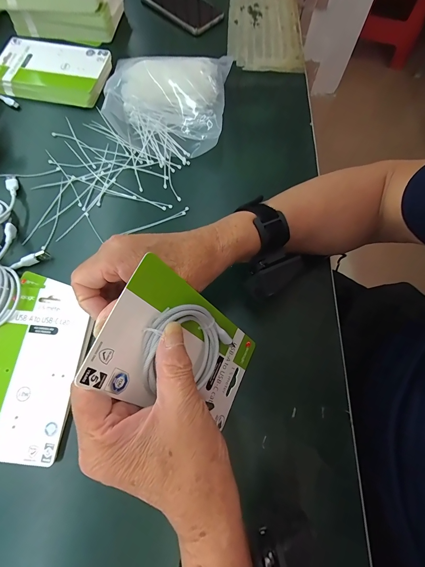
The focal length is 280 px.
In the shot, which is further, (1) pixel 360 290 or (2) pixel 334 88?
(2) pixel 334 88

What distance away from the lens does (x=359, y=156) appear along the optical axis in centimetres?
164.5

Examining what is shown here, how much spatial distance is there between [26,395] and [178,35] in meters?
0.617

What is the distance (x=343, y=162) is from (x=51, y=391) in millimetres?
1882

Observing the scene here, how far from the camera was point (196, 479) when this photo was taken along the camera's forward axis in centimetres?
17.2

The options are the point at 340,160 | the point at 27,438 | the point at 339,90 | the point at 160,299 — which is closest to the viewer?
the point at 160,299

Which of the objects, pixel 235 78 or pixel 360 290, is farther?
pixel 360 290

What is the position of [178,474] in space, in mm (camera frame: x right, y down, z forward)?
(-21, 116, 172)

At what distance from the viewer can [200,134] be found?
39.7 centimetres

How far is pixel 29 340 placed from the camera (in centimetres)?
31.9

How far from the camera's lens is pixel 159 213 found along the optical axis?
38.1cm

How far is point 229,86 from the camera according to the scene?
0.447 m

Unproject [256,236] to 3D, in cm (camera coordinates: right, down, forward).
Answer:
(4.2, -4.5, 26.8)

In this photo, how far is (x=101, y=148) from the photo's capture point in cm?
41.6

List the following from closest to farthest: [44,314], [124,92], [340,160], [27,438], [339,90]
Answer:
[27,438], [44,314], [124,92], [339,90], [340,160]

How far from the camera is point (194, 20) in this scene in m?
0.488

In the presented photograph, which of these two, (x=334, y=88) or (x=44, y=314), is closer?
(x=44, y=314)

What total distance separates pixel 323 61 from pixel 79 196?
4.369 ft

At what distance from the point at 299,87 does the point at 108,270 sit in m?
0.424

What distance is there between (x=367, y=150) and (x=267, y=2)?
137.4 centimetres

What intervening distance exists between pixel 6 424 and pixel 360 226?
429mm

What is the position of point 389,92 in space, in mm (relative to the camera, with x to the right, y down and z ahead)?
(792, -852, 1264)

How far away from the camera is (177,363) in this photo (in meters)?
0.193
